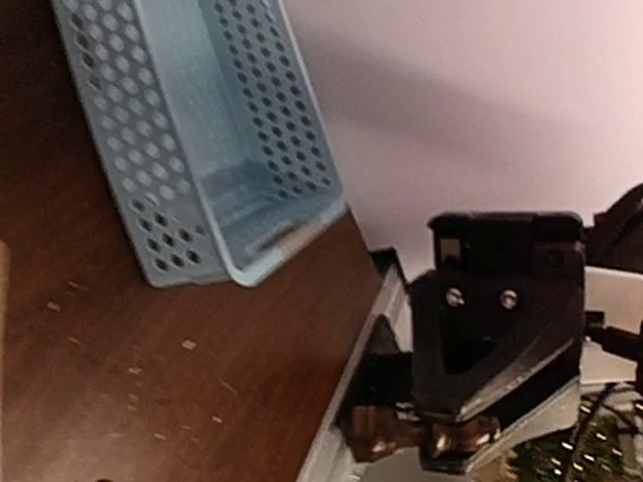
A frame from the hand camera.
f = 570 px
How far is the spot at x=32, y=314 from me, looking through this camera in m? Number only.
0.305
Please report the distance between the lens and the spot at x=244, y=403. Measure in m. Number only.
0.463
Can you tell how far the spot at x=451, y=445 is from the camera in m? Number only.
0.153
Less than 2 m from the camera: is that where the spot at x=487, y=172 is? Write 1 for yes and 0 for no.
1
